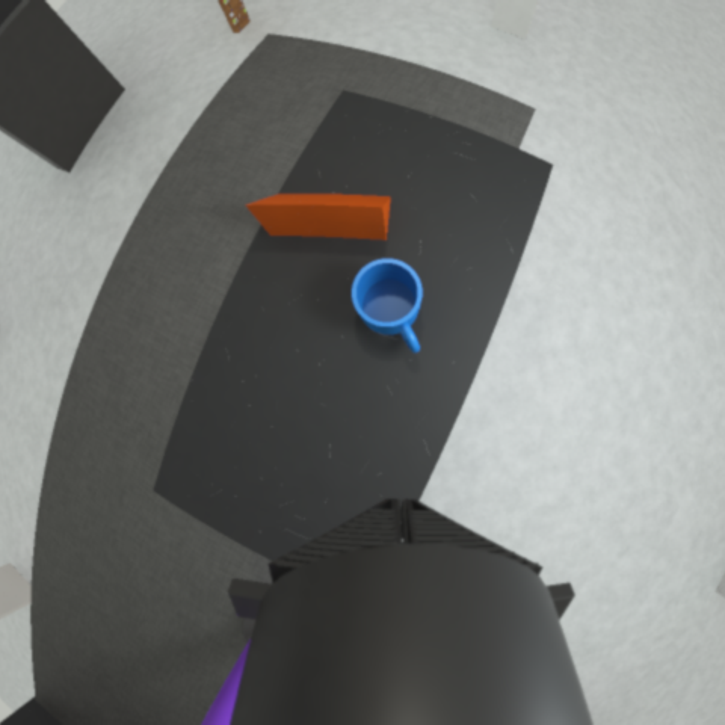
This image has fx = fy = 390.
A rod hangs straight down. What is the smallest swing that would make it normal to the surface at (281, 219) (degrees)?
90
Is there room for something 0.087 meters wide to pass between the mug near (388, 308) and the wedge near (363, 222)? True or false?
False.
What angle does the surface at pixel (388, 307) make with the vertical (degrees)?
90
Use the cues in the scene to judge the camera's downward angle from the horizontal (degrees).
83
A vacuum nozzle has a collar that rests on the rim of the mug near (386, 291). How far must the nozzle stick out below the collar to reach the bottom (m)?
0.064
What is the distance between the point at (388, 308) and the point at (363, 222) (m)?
0.108
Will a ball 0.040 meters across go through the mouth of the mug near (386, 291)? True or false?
True.
